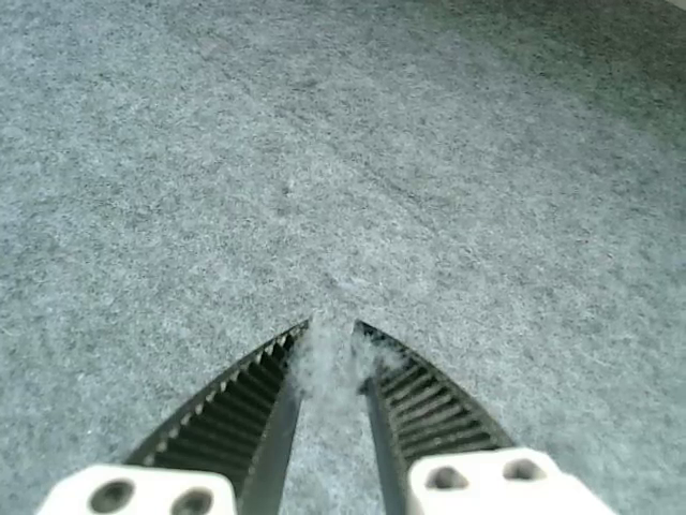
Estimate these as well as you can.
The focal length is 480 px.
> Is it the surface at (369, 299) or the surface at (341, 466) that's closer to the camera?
the surface at (341, 466)
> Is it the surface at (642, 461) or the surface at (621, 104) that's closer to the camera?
the surface at (642, 461)
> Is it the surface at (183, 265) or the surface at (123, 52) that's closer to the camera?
the surface at (183, 265)
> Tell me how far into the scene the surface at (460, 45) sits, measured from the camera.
30 cm
